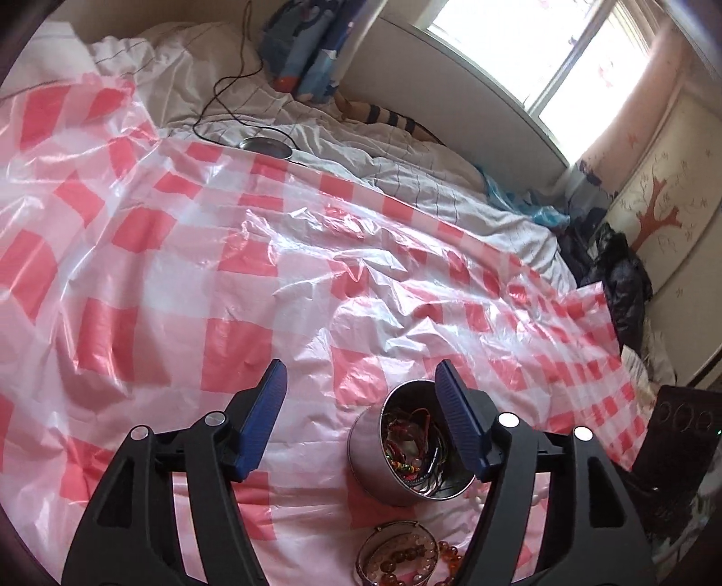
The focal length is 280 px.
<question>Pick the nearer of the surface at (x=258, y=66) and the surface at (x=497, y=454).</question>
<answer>The surface at (x=497, y=454)</answer>
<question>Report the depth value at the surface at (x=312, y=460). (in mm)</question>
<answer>About 169 mm</answer>
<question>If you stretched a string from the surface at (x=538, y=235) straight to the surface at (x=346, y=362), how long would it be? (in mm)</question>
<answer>About 907 mm</answer>
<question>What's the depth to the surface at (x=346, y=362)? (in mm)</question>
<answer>About 242 mm</answer>
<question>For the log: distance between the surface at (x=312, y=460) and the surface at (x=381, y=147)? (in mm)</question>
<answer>About 725 mm</answer>
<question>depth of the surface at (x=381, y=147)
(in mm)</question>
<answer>About 674 mm</answer>
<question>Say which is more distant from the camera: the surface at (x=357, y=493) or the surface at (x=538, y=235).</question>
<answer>The surface at (x=538, y=235)</answer>
